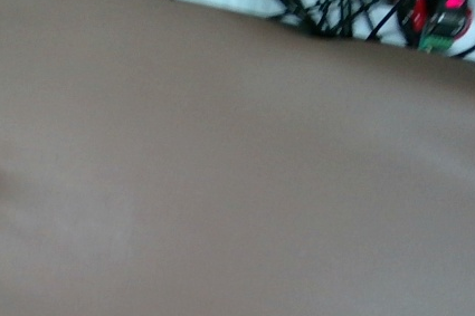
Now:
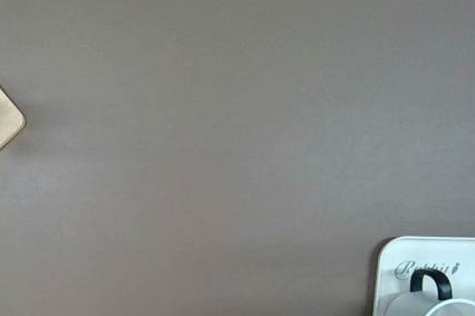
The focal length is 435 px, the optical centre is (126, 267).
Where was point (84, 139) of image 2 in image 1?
[38, 225]
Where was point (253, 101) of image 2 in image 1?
[240, 247]
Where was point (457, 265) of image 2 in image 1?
out of view
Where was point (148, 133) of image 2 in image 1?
[108, 243]
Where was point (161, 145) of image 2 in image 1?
[118, 262]
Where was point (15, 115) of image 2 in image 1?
out of view
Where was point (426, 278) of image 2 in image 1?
out of view
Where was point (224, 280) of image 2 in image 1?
out of view
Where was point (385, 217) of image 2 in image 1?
out of view
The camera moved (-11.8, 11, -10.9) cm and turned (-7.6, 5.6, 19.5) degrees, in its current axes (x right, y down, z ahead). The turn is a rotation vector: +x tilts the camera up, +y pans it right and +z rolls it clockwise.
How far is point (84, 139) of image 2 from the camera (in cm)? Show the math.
In image 1: (38, 225)
Lens distortion: small
Corrected for the turn = (38, 225) rotated by (7.6, -5.6, -19.5) degrees = (-28, 206)
Shift in x = -28 - 84 = -112 px
Pixels from centre = -28 - 126 = -154 px
Depth = (focal length * move right - pixels from centre * move ahead) / shift = (435 * (-11.8) - (-154) * (-10.9)) / (-112) = (-5133 - 1678.6) / (-112) = -6811.6 / (-112) = 60.8 cm
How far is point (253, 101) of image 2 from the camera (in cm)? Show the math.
In image 1: (240, 247)
Lens distortion: small
Corrected for the turn = (240, 247) rotated by (7.6, -5.6, -19.5) degrees = (175, 160)
Shift in x = 175 - 253 = -78 px
Pixels from centre = 175 - 126 = 49 px
Depth = (focal length * move right - pixels from centre * move ahead) / shift = (435 * (-11.8) - 49 * (-10.9)) / (-78) = (-5133 - (-534.1)) / (-78) = -4598.9 / (-78) = 59.0 cm
